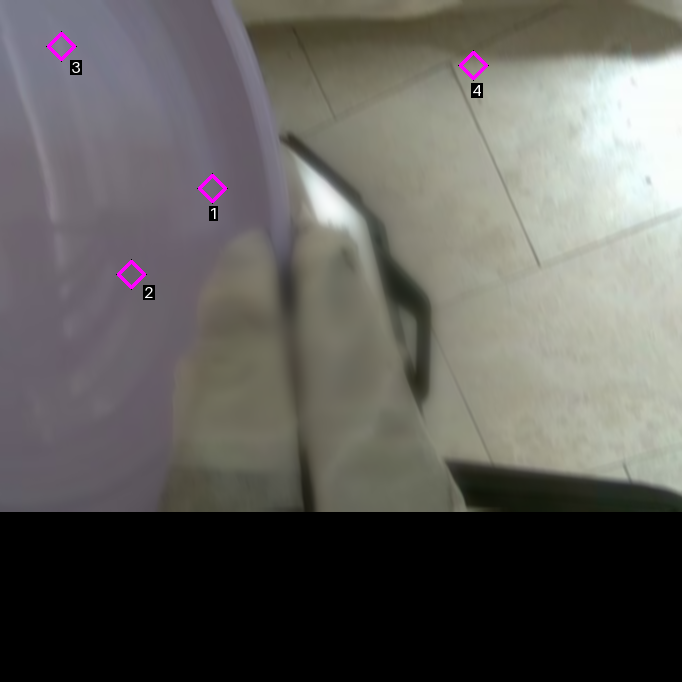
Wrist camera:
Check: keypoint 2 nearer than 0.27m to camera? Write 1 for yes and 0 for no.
1
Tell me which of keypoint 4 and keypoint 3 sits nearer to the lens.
keypoint 3
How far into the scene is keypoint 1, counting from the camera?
around 0.152m
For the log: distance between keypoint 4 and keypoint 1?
around 0.941m
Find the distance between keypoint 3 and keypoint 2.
around 0.057m
